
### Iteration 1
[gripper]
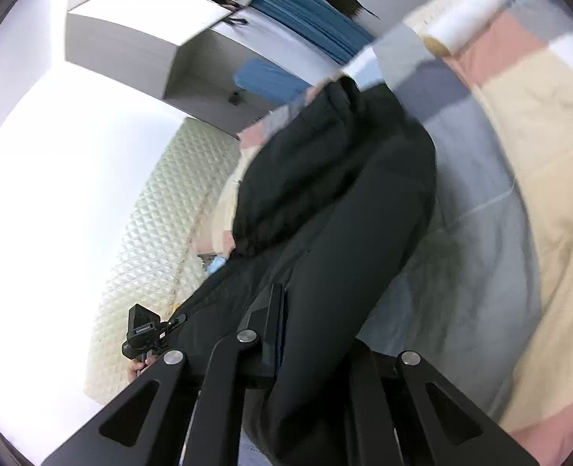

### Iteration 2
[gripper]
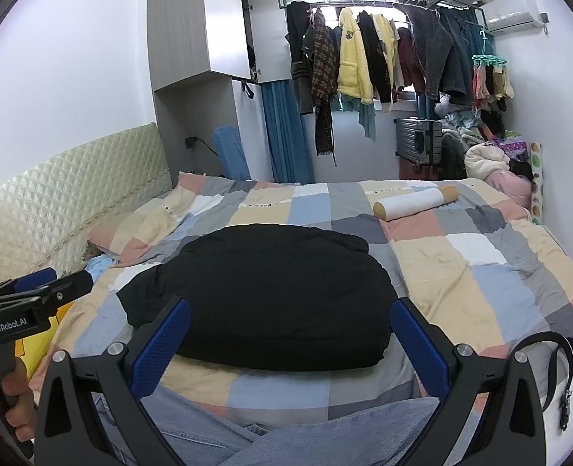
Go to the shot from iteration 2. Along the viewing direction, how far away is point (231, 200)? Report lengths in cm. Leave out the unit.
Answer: 114.9
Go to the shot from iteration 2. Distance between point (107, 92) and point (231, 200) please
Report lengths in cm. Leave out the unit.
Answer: 108.1
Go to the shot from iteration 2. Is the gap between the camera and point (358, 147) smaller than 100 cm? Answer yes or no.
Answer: no
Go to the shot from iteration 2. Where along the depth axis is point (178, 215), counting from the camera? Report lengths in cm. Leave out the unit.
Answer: 105.3
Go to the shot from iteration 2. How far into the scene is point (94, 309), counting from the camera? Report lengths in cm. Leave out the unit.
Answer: 53.3
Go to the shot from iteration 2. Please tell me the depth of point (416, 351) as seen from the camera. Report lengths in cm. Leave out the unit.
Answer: 7.7
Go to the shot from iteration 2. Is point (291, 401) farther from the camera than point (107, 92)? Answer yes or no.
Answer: no
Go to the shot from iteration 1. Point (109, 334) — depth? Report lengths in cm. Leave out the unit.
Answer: 87.7
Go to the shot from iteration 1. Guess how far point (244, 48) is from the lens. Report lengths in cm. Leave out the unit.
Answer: 119.2
